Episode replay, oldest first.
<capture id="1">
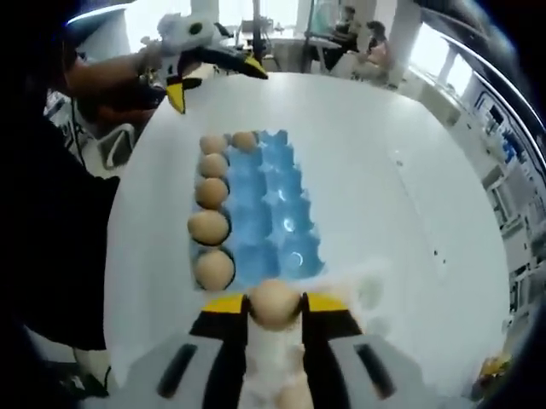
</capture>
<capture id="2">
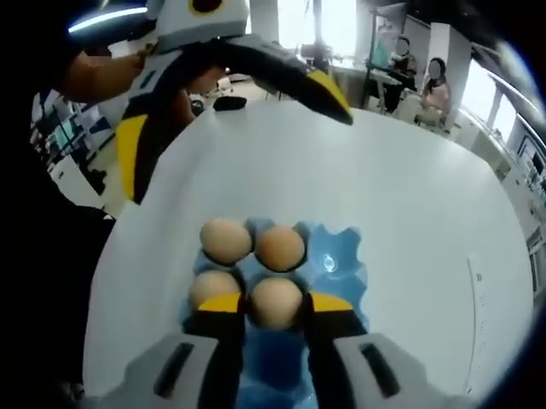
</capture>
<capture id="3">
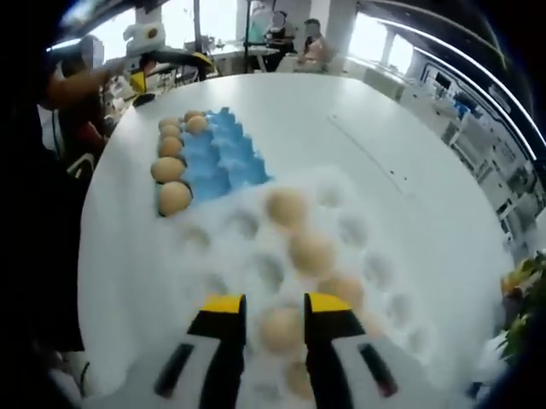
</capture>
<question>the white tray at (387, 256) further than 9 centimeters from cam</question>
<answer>yes</answer>
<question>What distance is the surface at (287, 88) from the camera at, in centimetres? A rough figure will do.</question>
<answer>about 49 centimeters</answer>
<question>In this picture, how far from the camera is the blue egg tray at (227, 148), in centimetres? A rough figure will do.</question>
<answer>about 24 centimeters</answer>
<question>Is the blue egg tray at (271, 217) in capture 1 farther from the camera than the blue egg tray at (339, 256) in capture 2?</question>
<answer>yes</answer>
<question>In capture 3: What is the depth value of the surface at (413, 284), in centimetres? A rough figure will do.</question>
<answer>about 16 centimeters</answer>
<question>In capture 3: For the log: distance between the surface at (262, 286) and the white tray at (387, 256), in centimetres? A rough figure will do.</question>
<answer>about 14 centimeters</answer>
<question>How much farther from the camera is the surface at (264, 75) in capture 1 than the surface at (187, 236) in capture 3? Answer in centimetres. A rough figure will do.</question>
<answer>6 centimeters</answer>
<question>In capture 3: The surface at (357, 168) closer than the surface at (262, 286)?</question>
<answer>no</answer>
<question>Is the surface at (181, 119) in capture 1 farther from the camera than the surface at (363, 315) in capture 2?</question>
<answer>yes</answer>
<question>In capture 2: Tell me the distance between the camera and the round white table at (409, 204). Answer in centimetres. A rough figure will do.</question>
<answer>about 21 centimeters</answer>
